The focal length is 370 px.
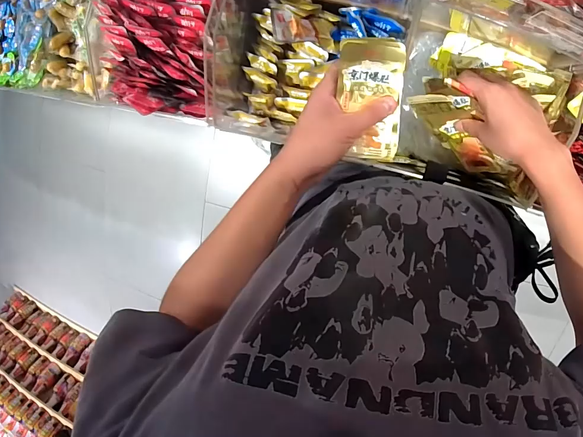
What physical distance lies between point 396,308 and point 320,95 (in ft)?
0.735

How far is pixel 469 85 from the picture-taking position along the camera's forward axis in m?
0.372

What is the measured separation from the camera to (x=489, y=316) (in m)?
0.237

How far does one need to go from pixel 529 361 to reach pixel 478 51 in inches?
17.15

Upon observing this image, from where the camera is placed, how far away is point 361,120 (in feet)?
1.157

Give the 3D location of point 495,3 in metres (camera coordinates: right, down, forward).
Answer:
(0.193, -0.223, 0.278)

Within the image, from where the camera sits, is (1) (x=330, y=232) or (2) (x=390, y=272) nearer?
(2) (x=390, y=272)

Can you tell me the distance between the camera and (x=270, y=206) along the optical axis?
14.33 inches

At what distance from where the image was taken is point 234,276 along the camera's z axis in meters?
0.363

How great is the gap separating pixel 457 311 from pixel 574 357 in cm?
14.8

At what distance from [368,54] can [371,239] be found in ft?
0.593

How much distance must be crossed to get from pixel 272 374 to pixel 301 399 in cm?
2.4

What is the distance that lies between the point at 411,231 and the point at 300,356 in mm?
186

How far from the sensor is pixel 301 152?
0.354 metres

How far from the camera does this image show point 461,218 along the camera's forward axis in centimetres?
38.6

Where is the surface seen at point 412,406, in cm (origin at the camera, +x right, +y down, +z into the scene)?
(6.4, 10.7, 17.8)

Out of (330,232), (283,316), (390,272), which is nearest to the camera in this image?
(283,316)

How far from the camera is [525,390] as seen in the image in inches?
6.77

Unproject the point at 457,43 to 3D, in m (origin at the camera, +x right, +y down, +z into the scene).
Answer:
(0.229, -0.257, 0.442)

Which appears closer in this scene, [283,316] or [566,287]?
[283,316]

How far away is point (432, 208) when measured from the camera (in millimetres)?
367

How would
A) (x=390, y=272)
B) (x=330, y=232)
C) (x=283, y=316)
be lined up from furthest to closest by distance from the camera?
1. (x=330, y=232)
2. (x=390, y=272)
3. (x=283, y=316)
